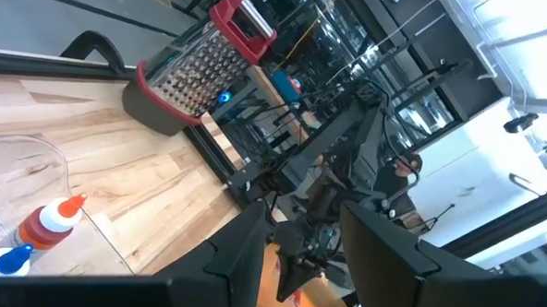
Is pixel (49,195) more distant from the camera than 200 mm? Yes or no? Yes
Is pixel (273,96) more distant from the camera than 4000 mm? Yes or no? No
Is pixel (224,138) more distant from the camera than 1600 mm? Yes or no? No
